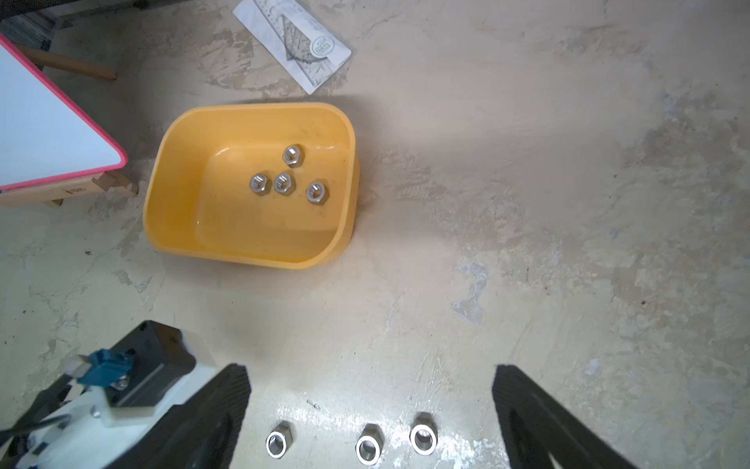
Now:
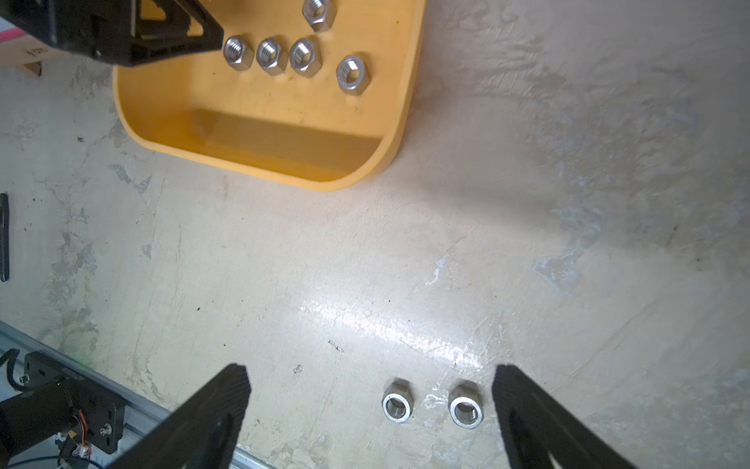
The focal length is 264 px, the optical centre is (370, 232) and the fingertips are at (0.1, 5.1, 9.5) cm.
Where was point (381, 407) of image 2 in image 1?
[355, 453]
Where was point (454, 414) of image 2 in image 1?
[415, 444]
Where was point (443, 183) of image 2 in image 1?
[384, 257]
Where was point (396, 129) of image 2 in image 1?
[345, 221]
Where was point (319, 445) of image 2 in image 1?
out of view
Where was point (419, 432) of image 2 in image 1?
out of view
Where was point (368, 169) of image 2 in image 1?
[329, 250]
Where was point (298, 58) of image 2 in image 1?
[279, 184]
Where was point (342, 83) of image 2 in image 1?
[310, 198]
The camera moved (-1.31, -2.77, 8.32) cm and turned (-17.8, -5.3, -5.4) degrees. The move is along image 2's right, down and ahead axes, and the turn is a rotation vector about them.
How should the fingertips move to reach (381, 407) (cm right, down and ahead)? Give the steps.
In image 1: (355, 453)
Lens distortion: small
Corrected for the turn = (355, 453) rotated by (17.8, 5.3, 5.4) degrees = (366, 338)
Shift in y = 338 - 407 = -69 px
Pixels from centre = 338 - 232 = 106 px
Depth = (focal length * move down - pixels from centre * move ahead) / shift = (264 * (-2.77) - 106 * 8.32) / (-69) = (-731.28 - 881.92) / (-69) = -1613.2 / (-69) = 23.4 cm
Right of the camera ~ 1.0 cm
Down from the camera ~ 14.5 cm
Offset = (right, down, depth) - fingertips = (1.0, 14.5, 23.4) - (0.1, 5.1, 9.5) = (0.9, 9.4, 13.9) cm
Would the fingertips close on that exact spot? no
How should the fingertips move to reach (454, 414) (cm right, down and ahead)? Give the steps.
In image 1: (415, 444)
Lens distortion: small
Corrected for the turn = (415, 444) rotated by (17.8, 5.3, 5.4) degrees = (417, 339)
Shift in y = 339 - 414 = -75 px
Pixels from centre = 339 - 232 = 107 px
Depth = (focal length * move down - pixels from centre * move ahead) / shift = (264 * (-2.77) - 107 * 8.32) / (-75) = (-731.28 - 890.24) / (-75) = -1621.52 / (-75) = 21.6 cm
Right of the camera ~ 6.9 cm
Down from the camera ~ 13.9 cm
Offset = (right, down, depth) - fingertips = (6.9, 13.9, 21.6) - (0.1, 5.1, 9.5) = (6.8, 8.8, 12.1) cm
Would the fingertips close on that exact spot? no
